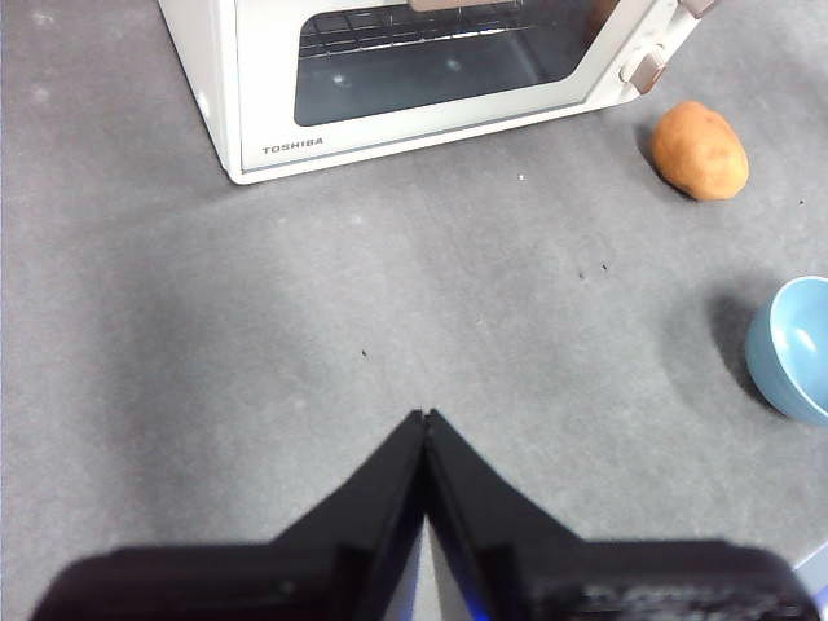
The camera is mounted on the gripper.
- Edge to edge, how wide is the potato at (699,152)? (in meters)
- Roughly 0.096 m.
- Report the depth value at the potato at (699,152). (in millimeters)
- Roughly 506 mm.
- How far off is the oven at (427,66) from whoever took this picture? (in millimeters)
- Roughly 485 mm.
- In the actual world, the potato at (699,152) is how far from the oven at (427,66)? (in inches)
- Roughly 9.6 in.
